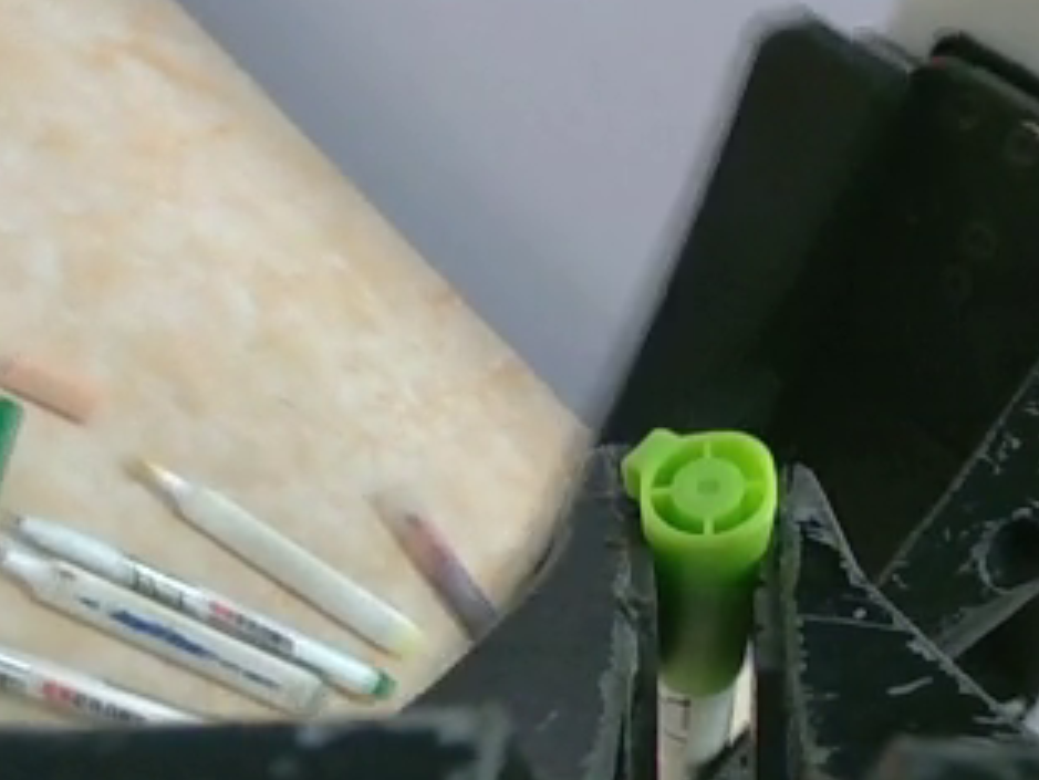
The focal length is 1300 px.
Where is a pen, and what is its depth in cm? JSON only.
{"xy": [356, 678], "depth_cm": 42.7}
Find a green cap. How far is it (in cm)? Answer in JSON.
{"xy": [705, 496], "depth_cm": 12.4}
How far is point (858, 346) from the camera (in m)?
0.187
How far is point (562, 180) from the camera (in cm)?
70.9
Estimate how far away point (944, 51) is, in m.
0.182
